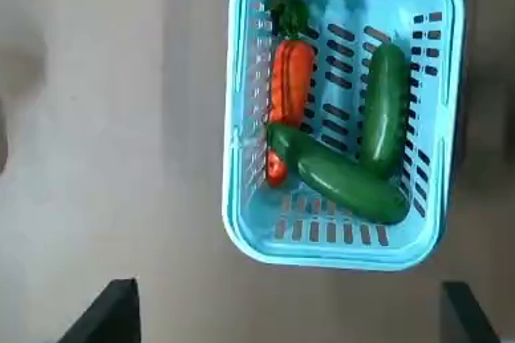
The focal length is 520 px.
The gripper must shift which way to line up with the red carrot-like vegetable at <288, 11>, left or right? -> left
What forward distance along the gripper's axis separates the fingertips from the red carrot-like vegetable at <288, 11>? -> 0.412 meters
